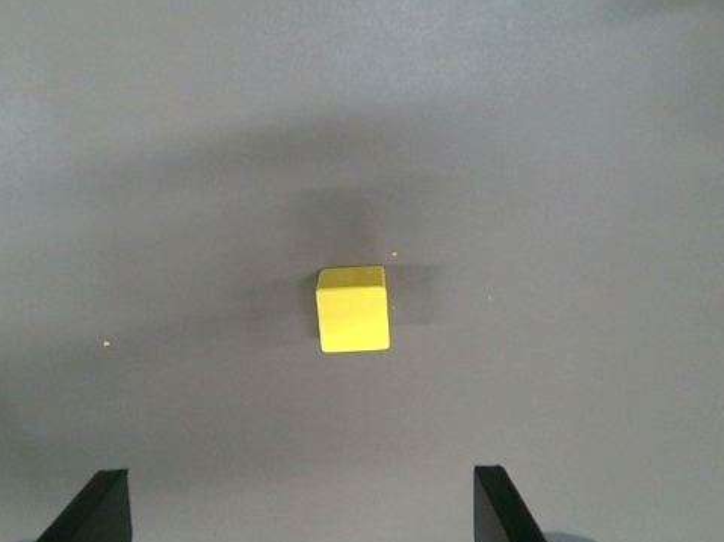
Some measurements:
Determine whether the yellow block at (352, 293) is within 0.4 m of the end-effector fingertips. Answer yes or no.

Yes.

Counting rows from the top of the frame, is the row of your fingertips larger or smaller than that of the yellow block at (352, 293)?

Larger.

